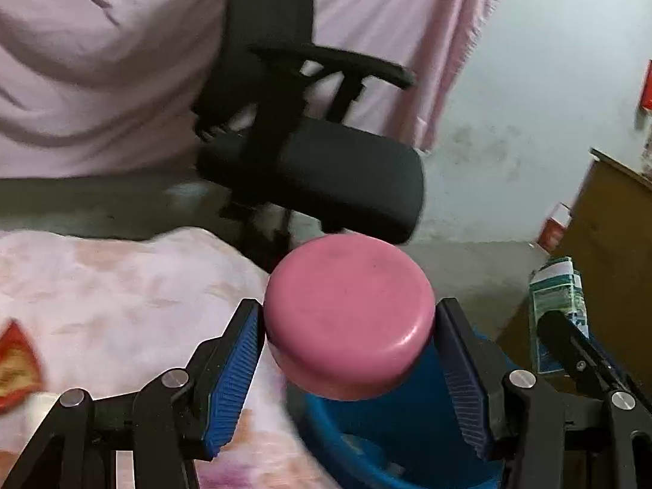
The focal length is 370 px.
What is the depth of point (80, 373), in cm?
18.1
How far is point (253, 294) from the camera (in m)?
0.346
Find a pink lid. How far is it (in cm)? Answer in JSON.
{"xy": [351, 325], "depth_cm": 10.1}
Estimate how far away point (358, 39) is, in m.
1.010
